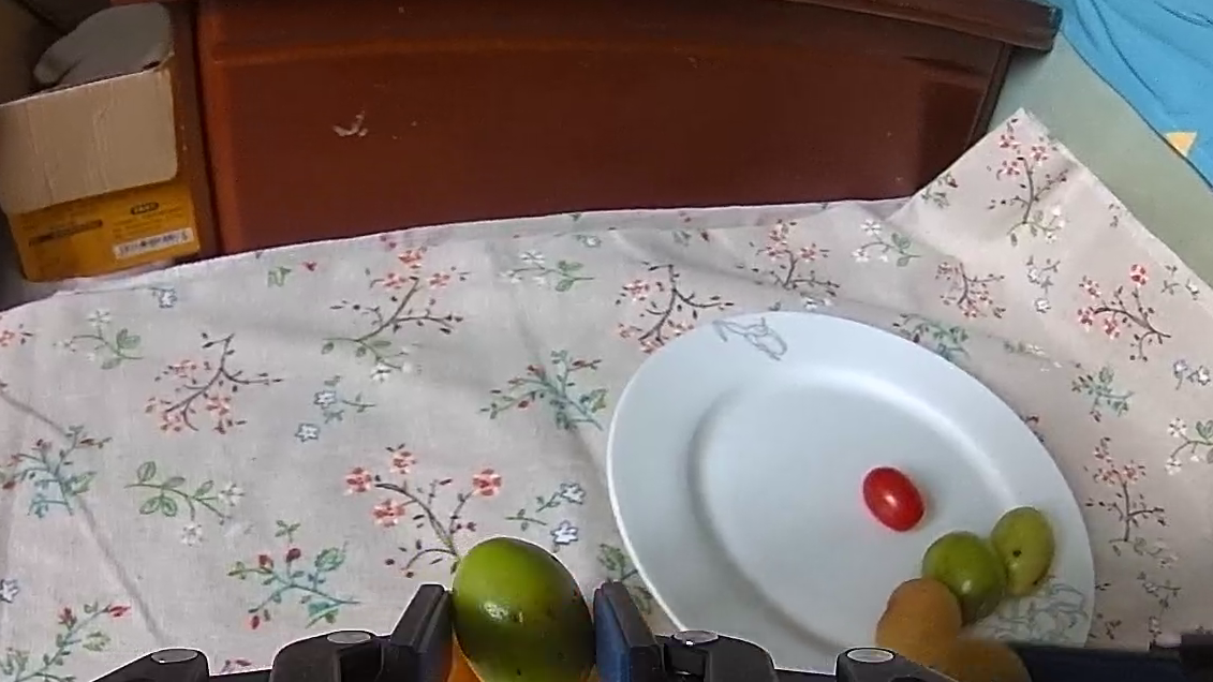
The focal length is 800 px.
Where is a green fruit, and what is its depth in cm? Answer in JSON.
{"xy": [520, 620], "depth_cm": 13.9}
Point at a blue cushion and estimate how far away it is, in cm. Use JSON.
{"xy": [1172, 46], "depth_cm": 28.6}
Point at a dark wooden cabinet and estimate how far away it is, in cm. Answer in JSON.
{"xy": [582, 100], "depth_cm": 34.7}
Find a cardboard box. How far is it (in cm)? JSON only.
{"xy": [89, 175], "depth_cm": 41.0}
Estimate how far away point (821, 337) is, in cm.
34.3
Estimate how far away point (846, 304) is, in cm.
37.4
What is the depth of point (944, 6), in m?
0.334
